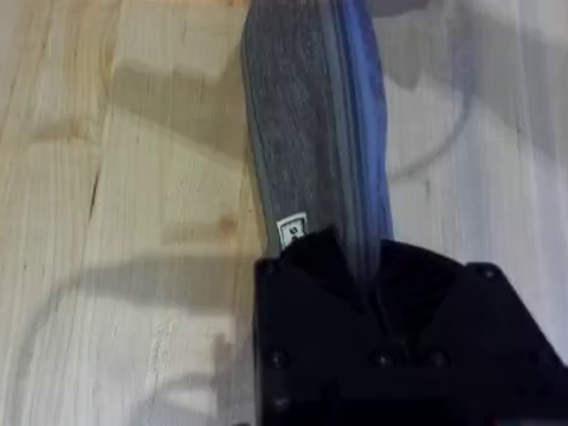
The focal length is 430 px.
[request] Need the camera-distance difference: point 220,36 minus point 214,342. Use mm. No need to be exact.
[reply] 51 millimetres
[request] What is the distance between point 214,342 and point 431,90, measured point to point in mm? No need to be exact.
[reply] 220 millimetres
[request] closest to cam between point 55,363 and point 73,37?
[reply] point 55,363
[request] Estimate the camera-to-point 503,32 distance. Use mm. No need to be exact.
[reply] 325 millimetres
